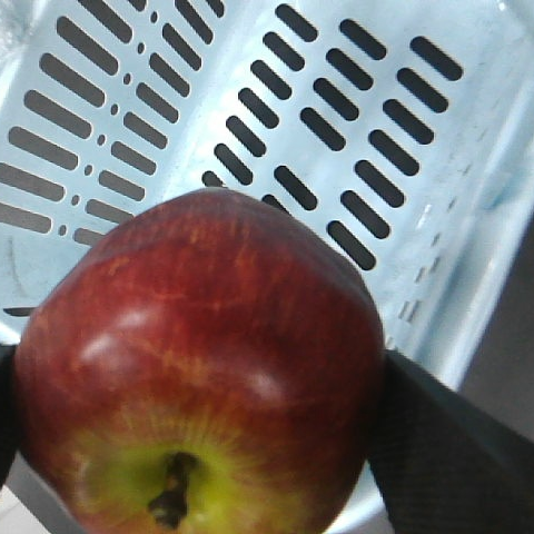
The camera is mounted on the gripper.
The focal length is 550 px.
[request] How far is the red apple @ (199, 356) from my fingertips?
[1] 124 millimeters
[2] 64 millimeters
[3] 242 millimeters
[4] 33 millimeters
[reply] [4]
